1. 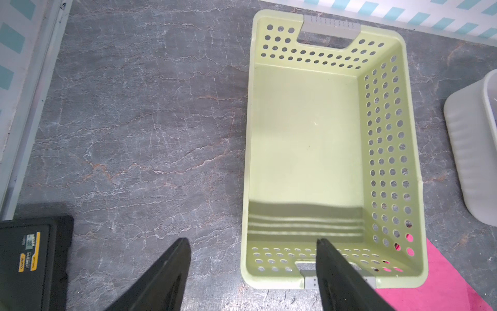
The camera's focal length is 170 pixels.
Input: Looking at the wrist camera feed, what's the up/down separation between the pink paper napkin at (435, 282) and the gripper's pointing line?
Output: Down: 21.1 cm.
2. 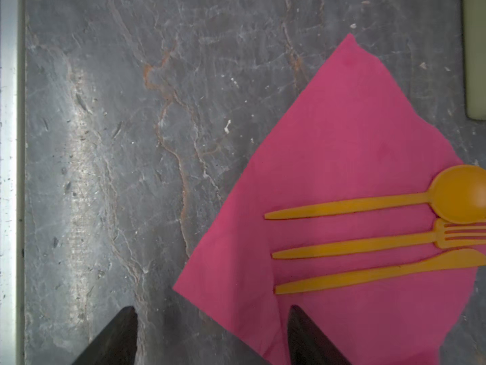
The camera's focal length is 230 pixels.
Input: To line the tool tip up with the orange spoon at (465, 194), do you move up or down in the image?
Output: Up.
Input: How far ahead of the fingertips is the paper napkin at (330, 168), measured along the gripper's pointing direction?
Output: 8.6 cm.
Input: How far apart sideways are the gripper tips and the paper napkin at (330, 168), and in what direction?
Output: Right: 8.5 cm.
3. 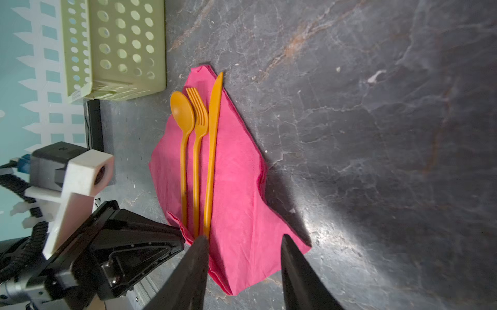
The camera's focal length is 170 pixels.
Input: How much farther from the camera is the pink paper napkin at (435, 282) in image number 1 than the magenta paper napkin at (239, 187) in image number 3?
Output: 11.7 cm.
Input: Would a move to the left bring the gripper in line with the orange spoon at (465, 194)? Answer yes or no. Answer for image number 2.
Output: No.
